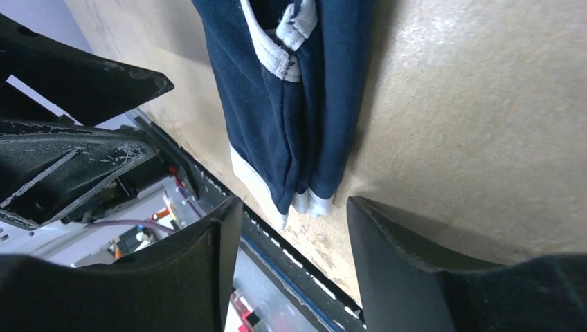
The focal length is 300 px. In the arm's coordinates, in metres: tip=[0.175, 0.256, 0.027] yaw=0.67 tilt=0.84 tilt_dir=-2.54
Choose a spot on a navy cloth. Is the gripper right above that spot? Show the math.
Navy cloth: at (288, 69)
Spot straight below the gripper: (302, 196)
Offset right in the image ≈ -0.003 m
Offset up in the image ≈ 0.070 m
Image right, in the arm's axes = (cos(yaw), sin(yaw)) = (cos(0.67), sin(0.67)) = (0.784, 0.621)
Image up, in the arm's axes = (-sin(yaw), cos(yaw)) = (-0.621, 0.784)
Move = offset right × image right + offset up × image up = -0.003 × (0.784, 0.621) + 0.070 × (-0.621, 0.784) = (-0.046, 0.053) m
Goal = tip + move = (0.175, 0.256) + (-0.046, 0.053) = (0.129, 0.309) m
Length of the move = √((-0.046)² + 0.053²) = 0.070 m
Lined up (within 0.02 m)? 0.070 ≥ 0.02, so no
